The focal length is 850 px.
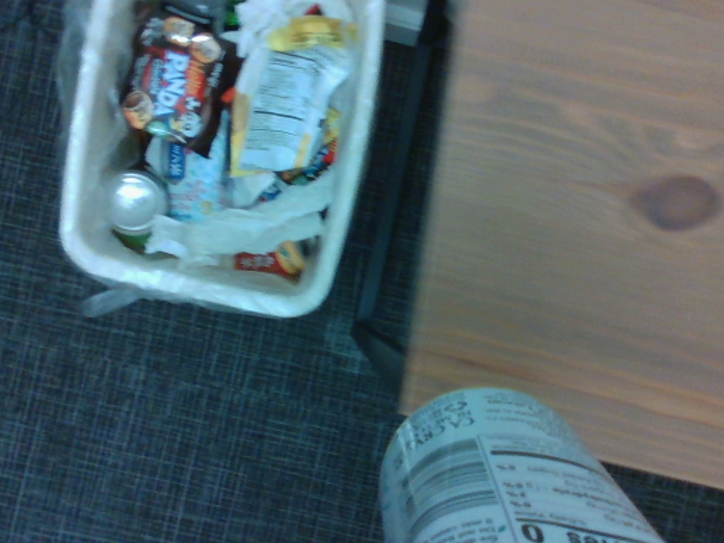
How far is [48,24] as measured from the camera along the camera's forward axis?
801 millimetres

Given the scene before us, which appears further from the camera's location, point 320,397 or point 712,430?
point 320,397

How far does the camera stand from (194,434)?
0.797 metres

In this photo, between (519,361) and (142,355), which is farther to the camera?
(142,355)

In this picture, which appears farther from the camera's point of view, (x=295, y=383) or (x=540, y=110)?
(x=295, y=383)

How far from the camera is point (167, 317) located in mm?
797

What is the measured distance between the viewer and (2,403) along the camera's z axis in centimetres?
79.4

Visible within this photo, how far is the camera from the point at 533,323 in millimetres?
323

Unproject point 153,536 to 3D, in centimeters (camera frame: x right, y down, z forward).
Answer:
(-19.3, 24.6, 79.6)

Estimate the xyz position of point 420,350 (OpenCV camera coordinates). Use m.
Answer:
(0.022, 0.030, 0.321)

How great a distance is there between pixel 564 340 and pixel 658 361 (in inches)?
1.45

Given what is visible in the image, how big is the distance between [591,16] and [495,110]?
0.051 metres

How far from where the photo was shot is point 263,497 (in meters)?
0.799

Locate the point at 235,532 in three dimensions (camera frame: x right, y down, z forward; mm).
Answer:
(-118, 244, 798)

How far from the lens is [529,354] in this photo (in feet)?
1.058

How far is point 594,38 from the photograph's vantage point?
0.323 m

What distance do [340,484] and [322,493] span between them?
19mm

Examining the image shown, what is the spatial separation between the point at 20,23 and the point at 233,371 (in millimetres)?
375

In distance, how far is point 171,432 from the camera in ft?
2.613

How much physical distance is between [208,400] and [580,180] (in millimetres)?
549

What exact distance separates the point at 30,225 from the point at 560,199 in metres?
0.609
